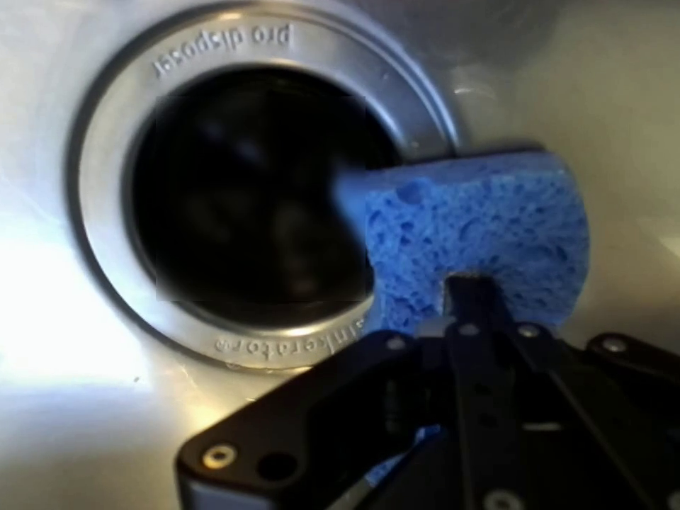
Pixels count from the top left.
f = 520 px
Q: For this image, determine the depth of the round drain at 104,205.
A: about 16.1 centimeters
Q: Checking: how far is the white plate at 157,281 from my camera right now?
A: not found
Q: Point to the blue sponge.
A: 482,227
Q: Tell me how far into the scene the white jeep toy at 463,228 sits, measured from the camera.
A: can't see any white jeep toy
